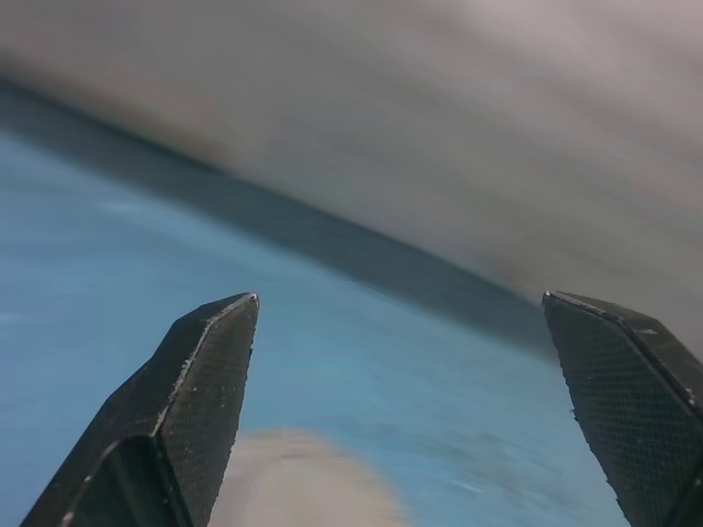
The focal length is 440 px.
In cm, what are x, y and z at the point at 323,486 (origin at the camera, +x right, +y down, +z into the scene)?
(-1.6, 11.0, 21.8)

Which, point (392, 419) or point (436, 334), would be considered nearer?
point (392, 419)

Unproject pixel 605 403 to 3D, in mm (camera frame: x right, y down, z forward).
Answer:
(46, 25, 80)

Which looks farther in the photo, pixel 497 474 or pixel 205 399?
pixel 497 474

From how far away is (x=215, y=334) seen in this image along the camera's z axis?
3.13 inches

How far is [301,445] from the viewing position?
235 millimetres

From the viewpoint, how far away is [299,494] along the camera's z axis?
20.8 cm

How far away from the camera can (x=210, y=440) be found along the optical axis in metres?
0.074

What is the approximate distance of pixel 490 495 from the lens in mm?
260

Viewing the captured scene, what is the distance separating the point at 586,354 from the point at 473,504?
0.666 feet

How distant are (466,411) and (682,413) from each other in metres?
0.286

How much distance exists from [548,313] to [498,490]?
21.5cm

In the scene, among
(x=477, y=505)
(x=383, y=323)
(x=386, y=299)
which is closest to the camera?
(x=477, y=505)

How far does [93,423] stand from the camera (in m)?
0.061

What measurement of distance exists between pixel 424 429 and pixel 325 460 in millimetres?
86

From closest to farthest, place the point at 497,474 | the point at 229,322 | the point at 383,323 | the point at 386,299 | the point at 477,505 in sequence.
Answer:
the point at 229,322 < the point at 477,505 < the point at 497,474 < the point at 383,323 < the point at 386,299

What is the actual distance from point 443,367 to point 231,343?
31.6 centimetres

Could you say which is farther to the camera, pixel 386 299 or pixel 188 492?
pixel 386 299

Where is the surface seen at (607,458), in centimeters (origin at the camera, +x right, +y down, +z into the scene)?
(4.7, 3.5, 7.9)

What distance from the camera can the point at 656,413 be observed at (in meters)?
0.066

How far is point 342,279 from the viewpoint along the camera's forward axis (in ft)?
1.495

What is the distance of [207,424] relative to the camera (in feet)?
0.241

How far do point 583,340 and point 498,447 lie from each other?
0.831 ft
